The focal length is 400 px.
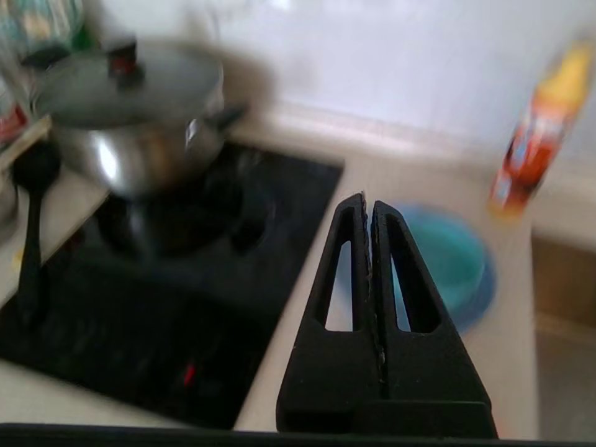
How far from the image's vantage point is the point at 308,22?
0.592 m

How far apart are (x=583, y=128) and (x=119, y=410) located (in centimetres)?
69.4

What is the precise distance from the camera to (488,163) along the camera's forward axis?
63.8 cm

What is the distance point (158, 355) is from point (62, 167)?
1.286 feet

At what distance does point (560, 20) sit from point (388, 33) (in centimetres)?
21.5

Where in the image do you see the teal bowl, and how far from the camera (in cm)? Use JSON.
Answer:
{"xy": [454, 260], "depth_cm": 50.3}

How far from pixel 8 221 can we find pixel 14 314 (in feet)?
0.548

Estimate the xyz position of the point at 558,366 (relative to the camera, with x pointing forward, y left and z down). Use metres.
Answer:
(0.646, -0.441, 0.242)

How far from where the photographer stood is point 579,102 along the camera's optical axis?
432mm

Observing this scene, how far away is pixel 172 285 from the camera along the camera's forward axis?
1.716 ft

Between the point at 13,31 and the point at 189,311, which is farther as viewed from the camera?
the point at 13,31

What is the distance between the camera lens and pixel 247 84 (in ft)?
2.306

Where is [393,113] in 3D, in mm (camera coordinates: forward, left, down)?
(644, -154, -177)

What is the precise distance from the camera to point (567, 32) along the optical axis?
48.2cm

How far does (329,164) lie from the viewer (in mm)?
675

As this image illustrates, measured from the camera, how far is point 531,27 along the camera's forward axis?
1.619 feet

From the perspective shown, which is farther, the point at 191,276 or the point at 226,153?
the point at 226,153
